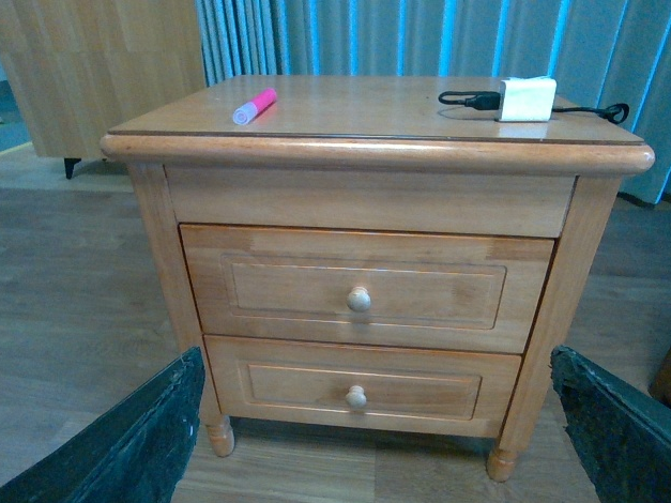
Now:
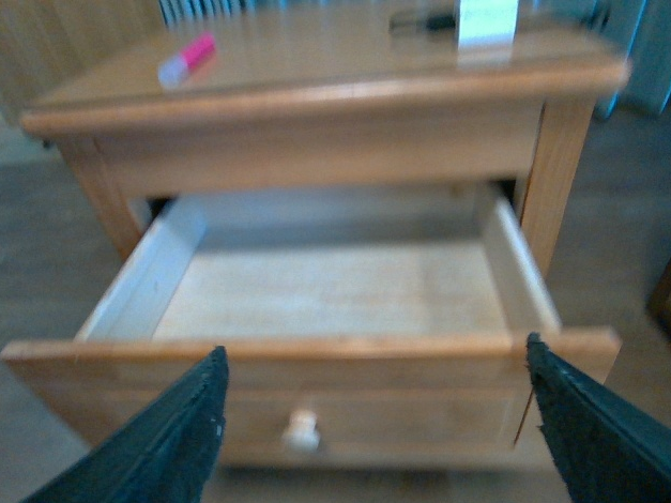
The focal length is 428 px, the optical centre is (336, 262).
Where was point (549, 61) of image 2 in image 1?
[583, 141]
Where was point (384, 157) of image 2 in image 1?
[429, 209]
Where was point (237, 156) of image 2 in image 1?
[293, 194]
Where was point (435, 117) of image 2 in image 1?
[479, 178]
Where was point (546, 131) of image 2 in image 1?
[577, 200]
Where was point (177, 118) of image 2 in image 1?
[247, 153]
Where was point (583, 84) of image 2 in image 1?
[614, 162]
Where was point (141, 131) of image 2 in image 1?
[211, 162]
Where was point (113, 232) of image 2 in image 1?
[159, 254]
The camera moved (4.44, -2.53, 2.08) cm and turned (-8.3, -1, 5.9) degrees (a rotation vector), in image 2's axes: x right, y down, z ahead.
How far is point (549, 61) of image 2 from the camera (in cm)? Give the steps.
In image 1: (583, 141)
Lens distortion: small
With the camera's turn undone = (583, 141) rotated by (8.3, 1, -5.9) degrees = (590, 41)
Disparity in x = 590 - 549 = 41 px
Pixels from centre = 590 - 336 = 254 px
Depth = (focal length · move right - pixels from centre · move ahead) / disparity = (428 · 4.44 - 254 · 2.08) / 41 = (1900.32 - 528.32) / 41 = 1372 / 41 = 33.5 cm
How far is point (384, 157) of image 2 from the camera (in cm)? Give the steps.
In image 1: (429, 209)
Lens distortion: small
With the camera's turn undone = (429, 209) rotated by (8.3, 1, -5.9) degrees = (430, 134)
Disparity in x = 430 - 384 = 46 px
Pixels from centre = 430 - 336 = 94 px
Depth = (focal length · move right - pixels from centre · move ahead) / disparity = (428 · 4.44 - 94 · 2.08) / 46 = (1900.32 - 195.52) / 46 = 1704.8 / 46 = 37.1 cm
